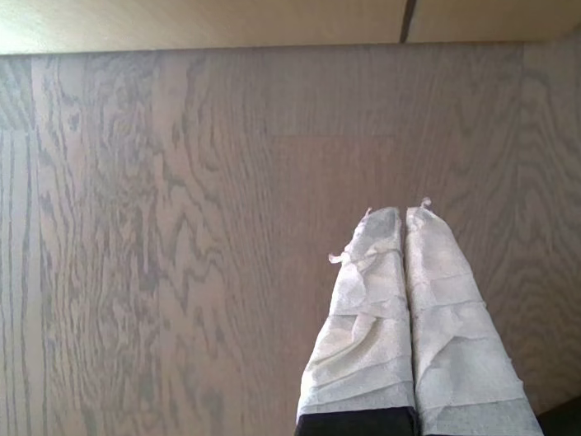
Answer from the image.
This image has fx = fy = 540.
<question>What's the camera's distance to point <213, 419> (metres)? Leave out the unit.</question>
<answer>0.594</answer>
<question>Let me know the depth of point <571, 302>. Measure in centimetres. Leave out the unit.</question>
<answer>53.5</answer>
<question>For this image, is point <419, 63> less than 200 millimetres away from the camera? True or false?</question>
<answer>False.</answer>
